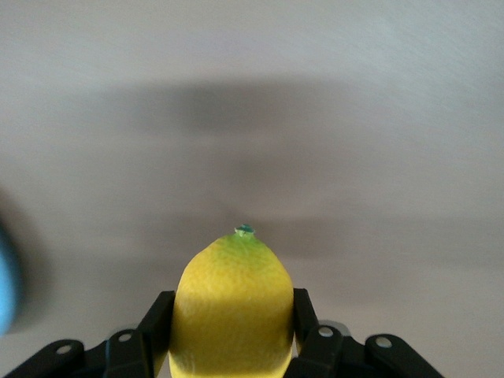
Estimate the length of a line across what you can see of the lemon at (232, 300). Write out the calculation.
Physical span ≈ 5.1 cm
Edges: (175, 300), (292, 302)
Span in the image = √((292 − 175)² + (302 − 300)²) = 117 px
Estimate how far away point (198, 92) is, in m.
0.196
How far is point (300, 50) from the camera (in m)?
0.177
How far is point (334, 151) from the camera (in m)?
0.193
